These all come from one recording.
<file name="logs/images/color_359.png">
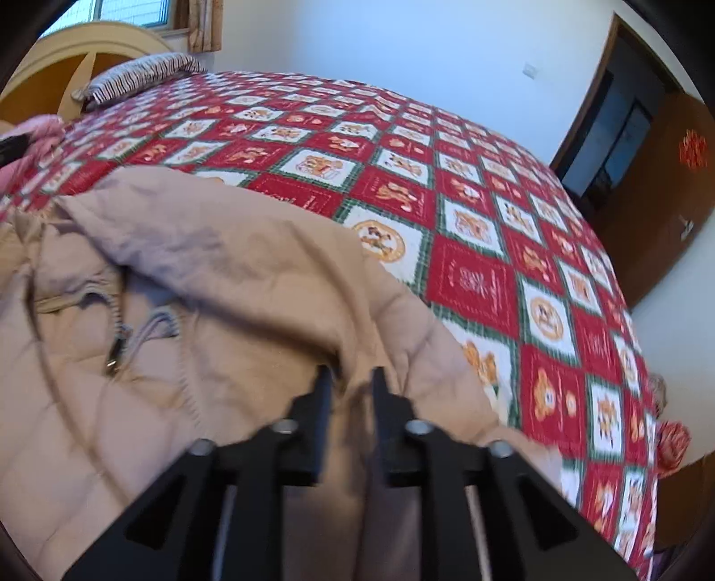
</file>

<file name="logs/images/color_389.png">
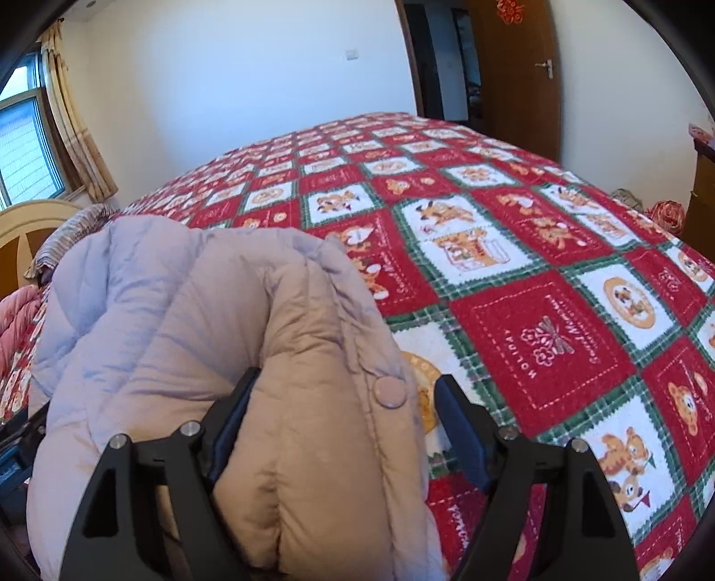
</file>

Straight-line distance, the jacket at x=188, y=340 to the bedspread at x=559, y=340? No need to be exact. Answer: About 19 cm.
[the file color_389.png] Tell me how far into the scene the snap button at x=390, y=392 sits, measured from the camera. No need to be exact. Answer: About 10 cm.
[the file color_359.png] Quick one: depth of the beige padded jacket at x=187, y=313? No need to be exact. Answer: About 13 cm.
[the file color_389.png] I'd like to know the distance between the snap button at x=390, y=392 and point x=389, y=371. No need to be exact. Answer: About 1 cm.
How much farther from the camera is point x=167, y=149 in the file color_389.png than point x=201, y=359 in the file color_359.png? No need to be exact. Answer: 132 cm.
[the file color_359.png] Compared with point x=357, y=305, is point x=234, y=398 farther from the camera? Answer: Nope.
